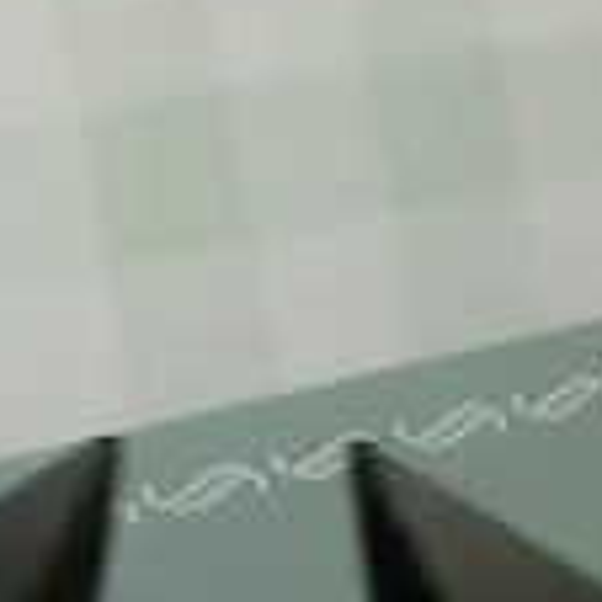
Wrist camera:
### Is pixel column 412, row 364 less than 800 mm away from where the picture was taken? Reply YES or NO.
YES

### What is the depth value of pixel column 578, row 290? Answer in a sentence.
The camera is separated from pixel column 578, row 290 by 360 mm.

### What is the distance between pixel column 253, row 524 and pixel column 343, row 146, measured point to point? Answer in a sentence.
Taking depth into account, pixel column 253, row 524 and pixel column 343, row 146 are 101 mm apart.

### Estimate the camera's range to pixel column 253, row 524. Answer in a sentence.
The estimated depth of pixel column 253, row 524 from the camera is 330 mm.

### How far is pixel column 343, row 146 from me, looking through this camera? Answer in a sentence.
Seen from the camera, pixel column 343, row 146 lies at a depth of 337 mm.

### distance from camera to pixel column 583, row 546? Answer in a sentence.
The scene depth at pixel column 583, row 546 is 360 mm.

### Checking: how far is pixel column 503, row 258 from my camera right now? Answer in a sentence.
Pixel column 503, row 258 appears at a camera distance of 352 mm.

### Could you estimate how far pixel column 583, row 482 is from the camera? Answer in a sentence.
Looking through the camera, pixel column 583, row 482 is about 360 mm away.

